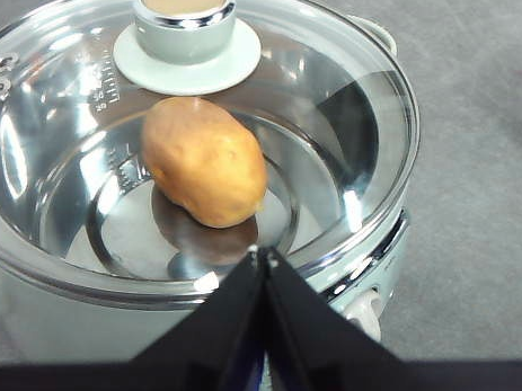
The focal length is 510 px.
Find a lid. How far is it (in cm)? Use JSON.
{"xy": [43, 174], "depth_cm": 29.9}
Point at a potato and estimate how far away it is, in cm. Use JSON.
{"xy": [203, 159], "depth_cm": 28.6}
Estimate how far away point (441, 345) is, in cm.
32.2
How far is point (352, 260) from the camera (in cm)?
21.5
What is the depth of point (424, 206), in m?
0.397
